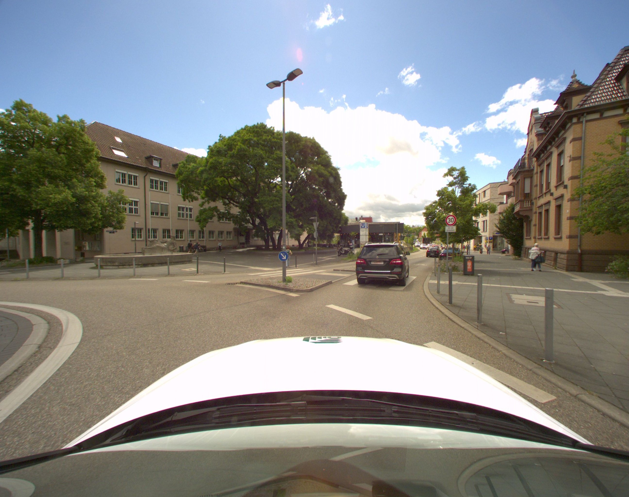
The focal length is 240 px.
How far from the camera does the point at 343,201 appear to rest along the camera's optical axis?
3247 cm

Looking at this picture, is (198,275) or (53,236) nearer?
(198,275)

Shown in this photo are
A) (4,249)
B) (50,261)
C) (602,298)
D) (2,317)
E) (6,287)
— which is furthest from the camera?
(4,249)

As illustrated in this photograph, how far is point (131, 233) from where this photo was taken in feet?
100

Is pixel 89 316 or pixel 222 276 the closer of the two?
pixel 89 316

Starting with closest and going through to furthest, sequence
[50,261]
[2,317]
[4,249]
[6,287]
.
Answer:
[2,317] → [6,287] → [50,261] → [4,249]

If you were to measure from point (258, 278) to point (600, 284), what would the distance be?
13.7 metres

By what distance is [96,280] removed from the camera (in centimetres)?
1159

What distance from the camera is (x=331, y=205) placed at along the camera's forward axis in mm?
30688

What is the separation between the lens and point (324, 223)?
29.3 m

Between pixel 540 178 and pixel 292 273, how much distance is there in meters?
22.2

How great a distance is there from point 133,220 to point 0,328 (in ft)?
105

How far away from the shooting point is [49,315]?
5.38m

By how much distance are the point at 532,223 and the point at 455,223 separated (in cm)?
1556

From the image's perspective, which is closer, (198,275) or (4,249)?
(198,275)

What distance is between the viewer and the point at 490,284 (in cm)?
909

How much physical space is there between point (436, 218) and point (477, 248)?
183ft

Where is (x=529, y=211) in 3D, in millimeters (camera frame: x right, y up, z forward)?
(19195, 3146, 21422)

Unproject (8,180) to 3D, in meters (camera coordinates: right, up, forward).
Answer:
(-21.79, 4.64, 16.51)

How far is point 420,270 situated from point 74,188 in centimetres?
2668

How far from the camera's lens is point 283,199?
25249 millimetres

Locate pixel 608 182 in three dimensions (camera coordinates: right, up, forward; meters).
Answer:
(12.92, 2.85, 10.50)

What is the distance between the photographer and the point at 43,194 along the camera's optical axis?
16.3 metres
